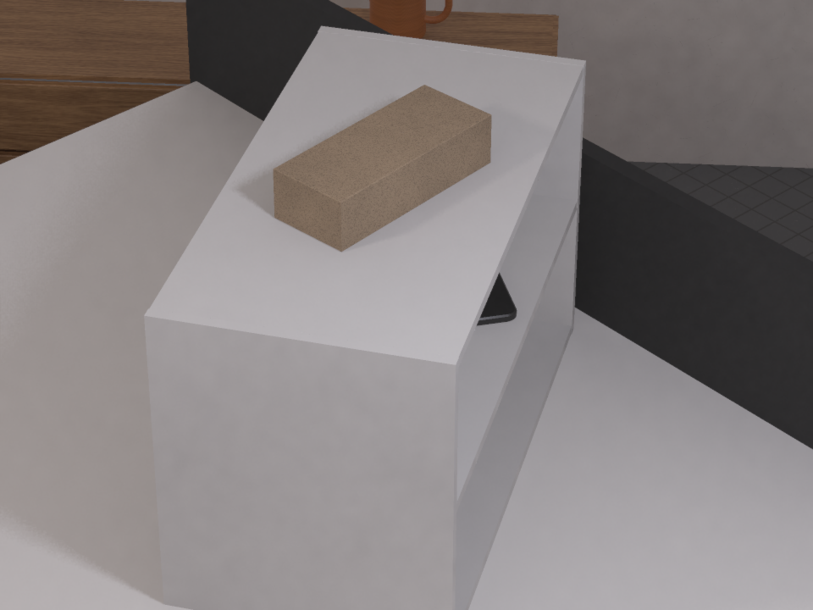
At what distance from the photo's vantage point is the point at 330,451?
2069 mm

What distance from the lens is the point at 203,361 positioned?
2051mm

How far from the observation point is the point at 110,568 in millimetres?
2251

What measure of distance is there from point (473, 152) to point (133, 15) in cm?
140.3

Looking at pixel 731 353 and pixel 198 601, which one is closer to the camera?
pixel 198 601

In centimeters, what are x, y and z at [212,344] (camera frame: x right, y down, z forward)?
(-15.2, 3.1, 203.9)

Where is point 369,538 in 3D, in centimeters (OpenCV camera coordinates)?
(-3.0, 18.9, 211.0)

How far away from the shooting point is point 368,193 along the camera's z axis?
6.930ft

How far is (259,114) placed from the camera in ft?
9.425

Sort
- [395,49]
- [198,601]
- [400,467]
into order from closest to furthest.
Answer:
[400,467], [198,601], [395,49]

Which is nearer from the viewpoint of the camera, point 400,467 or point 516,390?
point 400,467

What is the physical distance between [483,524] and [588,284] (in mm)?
355

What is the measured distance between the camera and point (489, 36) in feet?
11.382

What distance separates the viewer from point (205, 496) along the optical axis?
213.1 cm

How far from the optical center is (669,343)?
248.7 centimetres

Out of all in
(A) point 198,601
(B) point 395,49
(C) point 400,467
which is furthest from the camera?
(B) point 395,49

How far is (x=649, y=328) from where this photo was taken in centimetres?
250.1

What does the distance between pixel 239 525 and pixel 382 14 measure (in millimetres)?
1413

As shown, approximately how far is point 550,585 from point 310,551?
229 mm

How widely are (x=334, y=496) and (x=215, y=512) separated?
10.9cm

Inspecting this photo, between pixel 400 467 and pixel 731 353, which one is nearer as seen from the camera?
pixel 400 467

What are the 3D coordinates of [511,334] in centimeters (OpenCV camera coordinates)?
(9.1, 2.6, 227.2)

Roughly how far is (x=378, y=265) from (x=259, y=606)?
1.029 feet
